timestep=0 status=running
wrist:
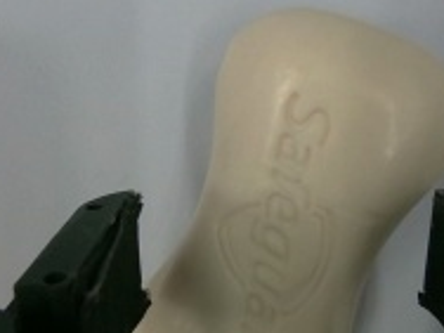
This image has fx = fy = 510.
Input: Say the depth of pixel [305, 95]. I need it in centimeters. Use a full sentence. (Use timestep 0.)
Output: Seen from the camera, pixel [305, 95] lies at a depth of 9.9 cm.
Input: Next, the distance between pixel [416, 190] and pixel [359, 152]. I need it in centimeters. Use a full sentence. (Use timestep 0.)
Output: As the crow flies, pixel [416, 190] to pixel [359, 152] is 1.3 cm.
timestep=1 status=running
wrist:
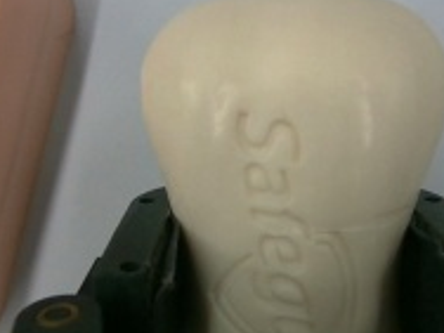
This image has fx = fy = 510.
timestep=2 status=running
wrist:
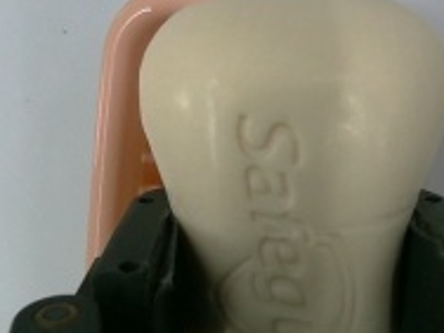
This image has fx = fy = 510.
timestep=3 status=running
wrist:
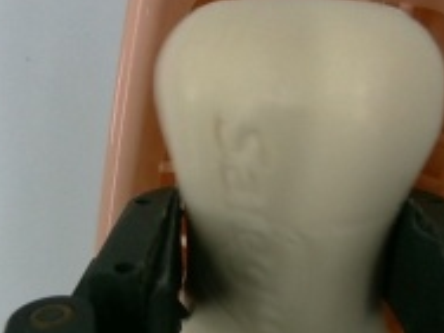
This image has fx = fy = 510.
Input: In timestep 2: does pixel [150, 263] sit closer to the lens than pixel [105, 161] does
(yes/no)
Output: Yes
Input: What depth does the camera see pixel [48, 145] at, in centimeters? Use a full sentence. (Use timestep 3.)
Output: The camera is separated from pixel [48, 145] by 16.9 cm.
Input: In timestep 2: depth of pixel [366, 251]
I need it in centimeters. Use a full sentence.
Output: Pixel [366, 251] has a depth from the camera of 8.1 cm.
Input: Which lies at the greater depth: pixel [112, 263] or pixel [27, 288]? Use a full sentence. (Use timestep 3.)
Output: Looking at pixel [112, 263] and pixel [27, 288], the one further back is pixel [27, 288].
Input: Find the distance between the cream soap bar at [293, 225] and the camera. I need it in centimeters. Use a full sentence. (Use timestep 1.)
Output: The depth of the cream soap bar at [293, 225] is 7.9 cm.
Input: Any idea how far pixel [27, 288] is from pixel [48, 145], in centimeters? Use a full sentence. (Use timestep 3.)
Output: The direct distance between pixel [27, 288] and pixel [48, 145] works out to 5.1 cm.
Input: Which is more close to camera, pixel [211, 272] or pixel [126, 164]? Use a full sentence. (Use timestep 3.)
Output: Of pixel [211, 272] and pixel [126, 164], the one in front from the camera's view is pixel [211, 272].
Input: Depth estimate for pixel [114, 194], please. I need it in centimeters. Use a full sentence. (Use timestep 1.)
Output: Along the camera's viewing axis, pixel [114, 194] is 14.7 cm out.
